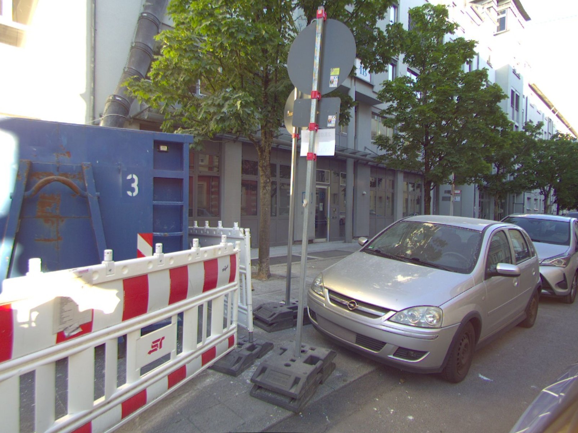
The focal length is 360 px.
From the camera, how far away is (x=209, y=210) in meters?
10.9

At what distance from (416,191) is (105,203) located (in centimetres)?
1996

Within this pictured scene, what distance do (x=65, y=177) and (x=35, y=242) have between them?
2.12 feet

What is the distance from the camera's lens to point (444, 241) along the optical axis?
13.9 feet

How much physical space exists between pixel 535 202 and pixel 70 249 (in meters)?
49.9

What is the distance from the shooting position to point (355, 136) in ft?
49.4

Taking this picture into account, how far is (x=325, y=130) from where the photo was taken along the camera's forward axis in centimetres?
301

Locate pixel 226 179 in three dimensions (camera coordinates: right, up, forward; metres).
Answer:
(-1.97, 1.13, 11.21)

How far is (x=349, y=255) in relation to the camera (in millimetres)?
4380

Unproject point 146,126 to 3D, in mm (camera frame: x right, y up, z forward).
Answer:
(-3853, 2330, 9420)

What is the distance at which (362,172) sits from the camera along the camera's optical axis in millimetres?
16753

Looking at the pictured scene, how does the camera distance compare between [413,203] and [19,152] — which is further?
[413,203]

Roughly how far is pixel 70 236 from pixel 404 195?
18.6 m

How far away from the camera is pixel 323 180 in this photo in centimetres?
1804

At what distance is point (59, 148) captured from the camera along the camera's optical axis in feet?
9.91

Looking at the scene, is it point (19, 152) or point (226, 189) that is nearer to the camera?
point (19, 152)

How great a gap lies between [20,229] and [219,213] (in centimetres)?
842

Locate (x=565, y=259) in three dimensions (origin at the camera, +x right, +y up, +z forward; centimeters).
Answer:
(479, -71, 655)

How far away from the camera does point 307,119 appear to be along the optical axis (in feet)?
9.91

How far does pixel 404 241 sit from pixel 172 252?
272 cm

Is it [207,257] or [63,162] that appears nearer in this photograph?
[63,162]

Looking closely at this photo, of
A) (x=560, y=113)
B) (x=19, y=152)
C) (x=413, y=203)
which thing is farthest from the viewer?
(x=560, y=113)

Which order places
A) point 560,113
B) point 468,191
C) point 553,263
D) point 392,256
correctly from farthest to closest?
point 560,113 > point 468,191 > point 553,263 > point 392,256
